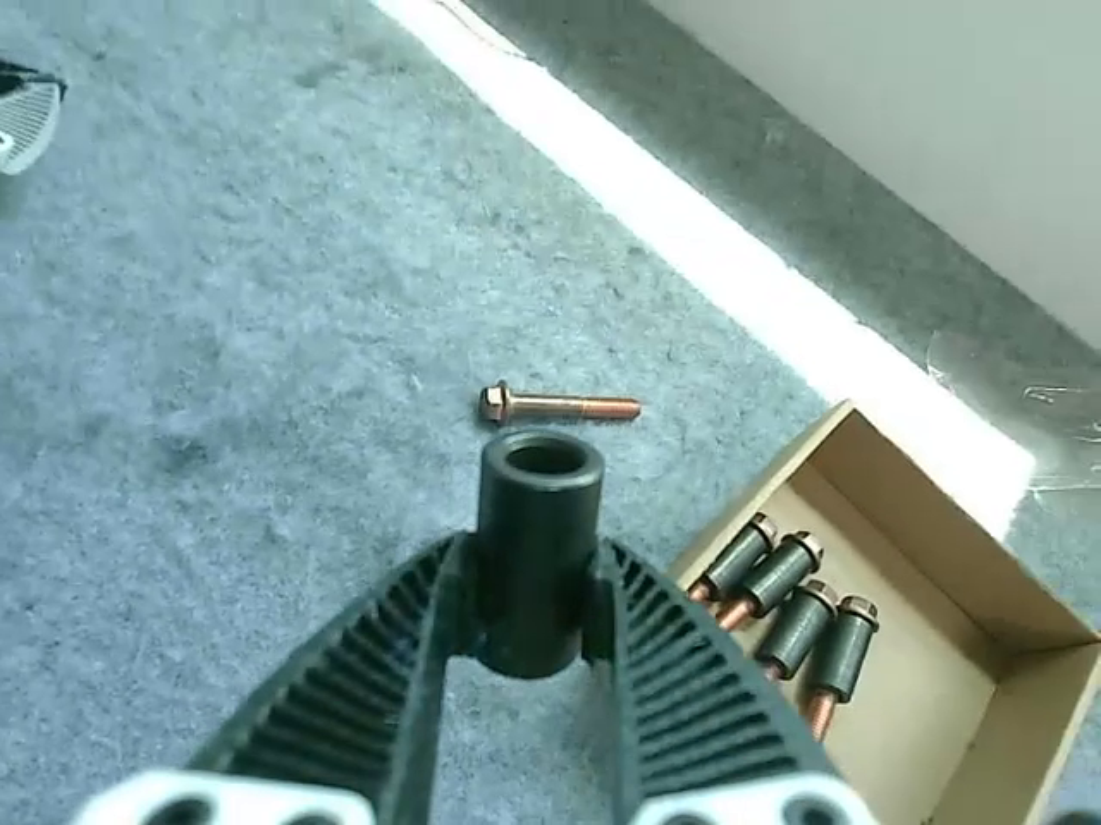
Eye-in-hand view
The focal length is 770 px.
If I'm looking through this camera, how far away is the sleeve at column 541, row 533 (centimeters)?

approx. 11.7 centimeters

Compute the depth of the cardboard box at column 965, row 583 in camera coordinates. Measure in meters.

approx. 0.361 meters

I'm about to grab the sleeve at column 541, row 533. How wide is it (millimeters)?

approx. 18 millimeters

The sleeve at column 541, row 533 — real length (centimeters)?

approx. 4.1 centimeters

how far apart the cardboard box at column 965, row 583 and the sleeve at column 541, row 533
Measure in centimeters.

approx. 31.3 centimeters

